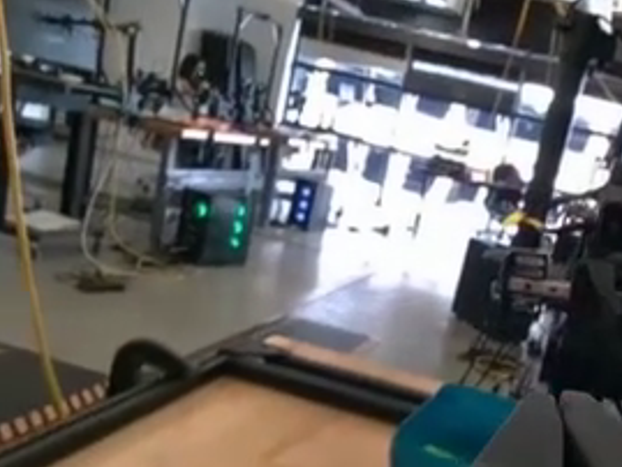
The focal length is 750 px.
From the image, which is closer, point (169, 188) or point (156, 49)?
point (169, 188)

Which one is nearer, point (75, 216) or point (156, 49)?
point (75, 216)

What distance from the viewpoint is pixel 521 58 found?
531.2 cm

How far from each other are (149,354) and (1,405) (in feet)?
6.62

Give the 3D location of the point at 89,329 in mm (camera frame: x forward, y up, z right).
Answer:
(3391, -412, -905)

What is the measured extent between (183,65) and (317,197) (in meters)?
1.27

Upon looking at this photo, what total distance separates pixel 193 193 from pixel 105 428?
4.37 m

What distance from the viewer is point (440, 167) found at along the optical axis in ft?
17.45

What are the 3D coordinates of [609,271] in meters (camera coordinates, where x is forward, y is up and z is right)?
(0.550, -0.028, 0.230)

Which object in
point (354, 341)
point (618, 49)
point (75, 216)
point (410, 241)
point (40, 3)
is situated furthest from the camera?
point (410, 241)

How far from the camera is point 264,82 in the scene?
5826 mm

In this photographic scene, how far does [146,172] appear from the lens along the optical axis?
5.29 m

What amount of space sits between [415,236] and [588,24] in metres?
4.41

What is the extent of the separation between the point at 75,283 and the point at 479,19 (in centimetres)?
339.5

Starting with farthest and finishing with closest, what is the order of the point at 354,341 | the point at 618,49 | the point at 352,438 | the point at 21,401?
1. the point at 354,341
2. the point at 21,401
3. the point at 618,49
4. the point at 352,438

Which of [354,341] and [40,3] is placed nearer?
[354,341]

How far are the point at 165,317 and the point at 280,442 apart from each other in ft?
10.33

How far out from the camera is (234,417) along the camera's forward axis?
0.72 metres

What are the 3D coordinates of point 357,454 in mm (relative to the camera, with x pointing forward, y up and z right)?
(675, -201, 42)

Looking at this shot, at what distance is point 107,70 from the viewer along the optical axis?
4.79m

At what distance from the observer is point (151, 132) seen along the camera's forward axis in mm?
4918

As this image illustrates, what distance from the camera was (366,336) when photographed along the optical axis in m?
4.02

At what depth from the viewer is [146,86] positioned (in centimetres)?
503.8
